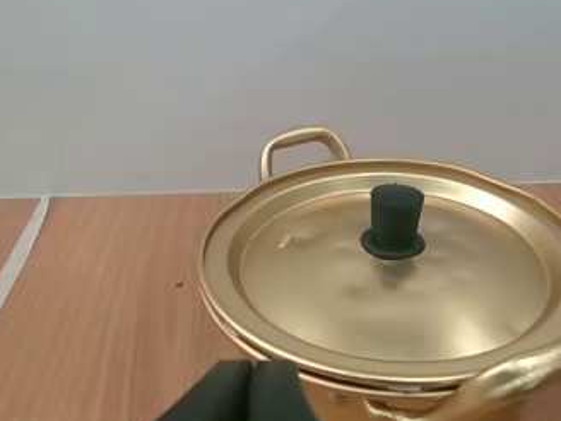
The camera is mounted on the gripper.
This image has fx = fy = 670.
[request] For the spot at (517, 88) and the spot at (448, 223), which is farther from the camera?
[reply] Probably the spot at (517, 88).
[request] Could you estimate how far the spot at (312, 94) is from the camera?
[reply] That's 47 cm.
[request] Taking 10 cm as the threshold, is the spot at (361, 288) beyond it from the camera? (Y/N)
[reply] Y
[request] How much further from the camera does the spot at (190, 153) appear to be than the spot at (459, 413)?
[reply] The gap is 28 cm.
[request] What distance separates the spot at (491, 94) from the camera?
[reply] 47 cm from the camera.
